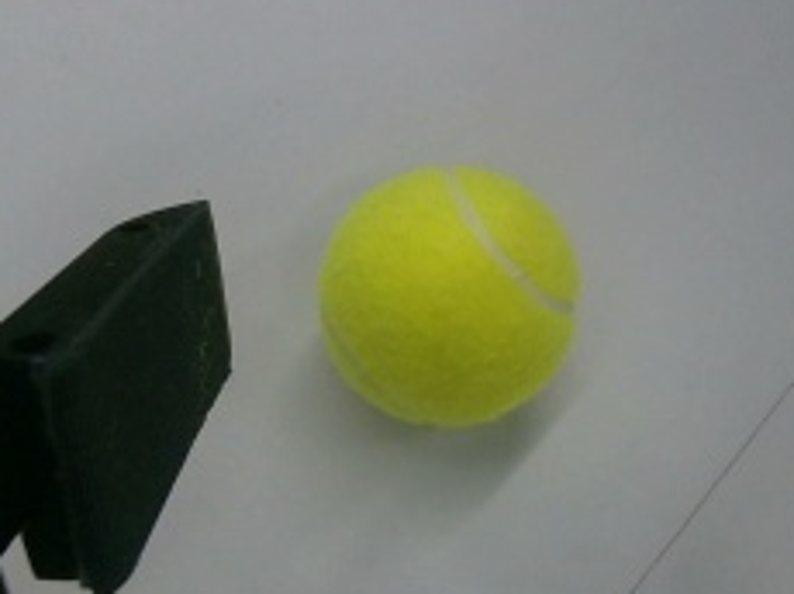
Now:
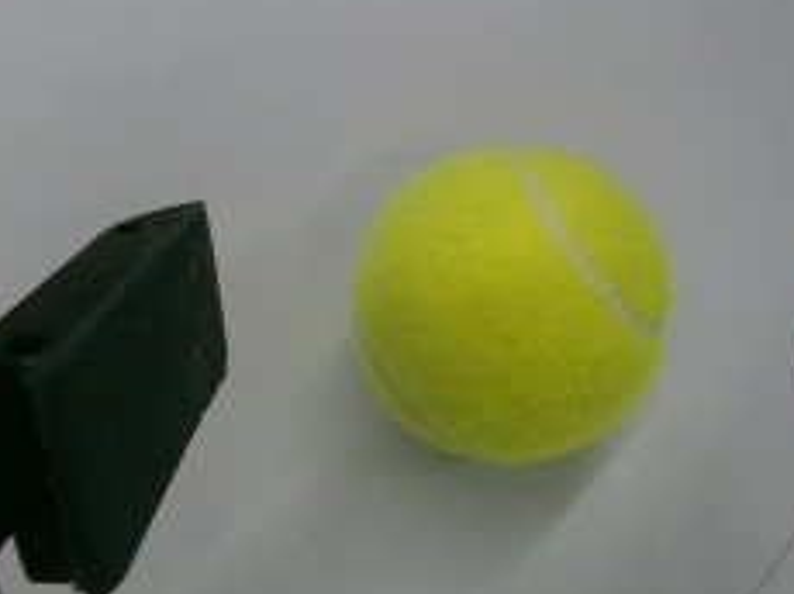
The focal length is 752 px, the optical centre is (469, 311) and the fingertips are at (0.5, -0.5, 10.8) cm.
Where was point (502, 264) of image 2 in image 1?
[434, 256]
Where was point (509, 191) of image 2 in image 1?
[439, 200]
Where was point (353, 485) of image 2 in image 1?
[324, 452]
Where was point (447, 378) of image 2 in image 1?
[394, 349]
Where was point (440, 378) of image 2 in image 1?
[389, 350]
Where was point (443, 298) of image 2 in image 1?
[389, 285]
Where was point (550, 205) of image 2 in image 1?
[473, 210]
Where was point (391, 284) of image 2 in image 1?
[348, 278]
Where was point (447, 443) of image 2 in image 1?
[398, 410]
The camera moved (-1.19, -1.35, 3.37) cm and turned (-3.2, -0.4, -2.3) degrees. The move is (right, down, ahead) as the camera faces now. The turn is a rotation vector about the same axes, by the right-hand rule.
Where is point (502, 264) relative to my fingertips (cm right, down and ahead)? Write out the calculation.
In image 1: (434, 256)
Lens distortion: small
Without the rotation = (434, 256) rotated by (3.2, 0.4, 2.3) degrees = (442, 212)
Disparity in x = 442 − 502 = -60 px
Pixels from centre = 442 − 469 = -27 px
Depth = (focal length × move right − pixels from centre × move ahead) / disparity = (752 × (-1.19) − (-27) × 3.37) / (-60) = (-894.88 − (-90.99)) / (-60) = -803.89 / (-60) = 13.4 cm
Right of the camera = (x − centre x) × depth / focal length = (502 − 469) × 13.4 / 752 = 0.6 cm
Down from the camera = (y − centre y) × depth / focal length = (264 − 311) × 13.4 / 752 = -0.8 cm
From the fingertips = (right, down, depth) − fingertips = (0.6, -0.8, 13.4) − (0.5, -0.5, 10.8) = (0.1, -0.3, 2.6) cm
Between the fingers? no
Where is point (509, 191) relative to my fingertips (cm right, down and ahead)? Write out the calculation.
In image 1: (439, 200)
Lens distortion: small
Without the rotation = (439, 200) rotated by (3.2, 0.4, 2.3) degrees = (449, 156)
Disparity in x = 449 − 509 = -60 px
Pixels from centre = 449 − 469 = -20 px
Depth = (focal length × move right − pixels from centre × move ahead) / disparity = (752 × (-1.19) − (-20) × 3.37) / (-60) = (-894.88 − (-67.4)) / (-60) = -827.48 / (-60) = 13.8 cm
Right of the camera = (x − centre x) × depth / focal length = (509 − 469) × 13.8 / 752 = 0.7 cm
Down from the camera = (y − centre y) × depth / focal length = (191 − 311) × 13.8 / 752 = -2.2 cm
From the fingertips = (right, down, depth) − fingertips = (0.7, -2.2, 13.8) − (0.5, -0.5, 10.8) = (0.2, -1.7, 3.0) cm
Between the fingers? no
